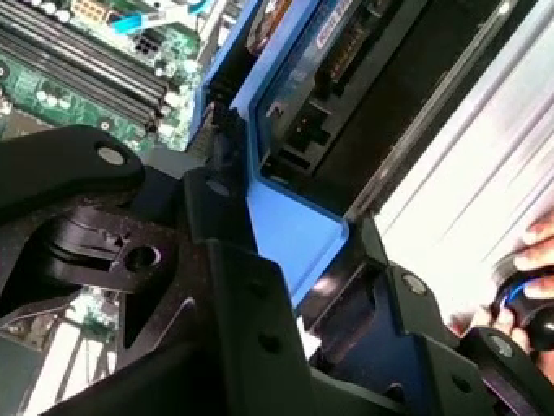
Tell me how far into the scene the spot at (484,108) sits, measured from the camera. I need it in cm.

Close to 44.8 centimetres.

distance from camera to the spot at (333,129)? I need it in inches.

5.4 inches from the camera.

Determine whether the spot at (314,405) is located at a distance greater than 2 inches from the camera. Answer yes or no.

Yes.

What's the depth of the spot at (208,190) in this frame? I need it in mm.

Estimated at 114 millimetres.

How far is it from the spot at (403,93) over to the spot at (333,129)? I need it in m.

Around 0.016 metres.

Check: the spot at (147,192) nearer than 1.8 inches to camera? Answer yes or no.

No.

